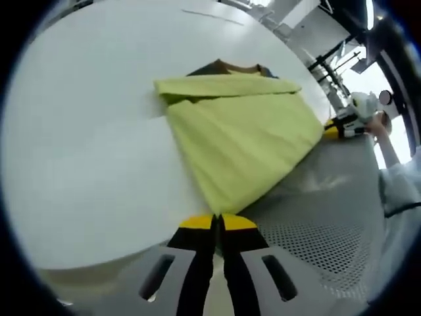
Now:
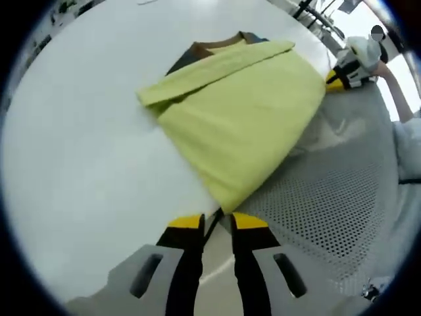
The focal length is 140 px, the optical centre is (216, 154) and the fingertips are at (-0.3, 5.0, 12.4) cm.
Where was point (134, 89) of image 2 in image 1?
[152, 79]
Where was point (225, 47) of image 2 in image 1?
[243, 73]
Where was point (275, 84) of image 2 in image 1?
[278, 117]
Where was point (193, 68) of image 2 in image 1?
[210, 78]
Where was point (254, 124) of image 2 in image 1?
[255, 144]
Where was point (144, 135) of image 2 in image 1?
[151, 123]
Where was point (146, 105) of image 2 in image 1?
[161, 93]
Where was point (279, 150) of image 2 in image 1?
[274, 174]
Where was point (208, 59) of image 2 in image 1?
[225, 76]
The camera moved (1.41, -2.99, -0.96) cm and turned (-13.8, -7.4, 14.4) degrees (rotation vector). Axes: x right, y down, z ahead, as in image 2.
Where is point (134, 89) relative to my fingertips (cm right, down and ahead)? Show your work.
In image 1: (152, 79)
Lens distortion: large, but it mostly cancels out here
With the camera's turn undone = (152, 79) rotated by (13.8, 7.4, -14.4) degrees = (142, 55)
Parallax in y = 55 - 89 = -34 px
Pixels from centre = 55 - 154 = -99 px
Depth = (focal length * move down - pixels from centre * move ahead) / parallax = (140 * (-2.99) - (-99) * (-0.96)) / (-34) = (-418.6 - 95.04) / (-34) = -513.64 / (-34) = 15.1 cm
Right of the camera: about -11.1 cm
Down from the camera: about -8.9 cm
From the fingertips = (right, down, depth) - fingertips = (-11.1, -8.9, 15.1) - (-0.3, 5.0, 12.4) = (-10.8, -13.9, 2.7) cm
If I closed now, would that point be between the fingertips? no
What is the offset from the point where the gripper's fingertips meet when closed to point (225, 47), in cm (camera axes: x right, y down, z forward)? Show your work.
In image 1: (243, 73)
Lens distortion: too large to triangulate
Depth by eye: about 19.2 cm
Right of the camera: about 1.7 cm
Down from the camera: about -18.9 cm
From the fingertips = (right, down, depth) - fingertips = (1.7, -18.9, 19.2) - (-0.3, 5.0, 12.4) = (2.0, -23.9, 6.8) cm
If I closed now, would that point be between the fingertips? no
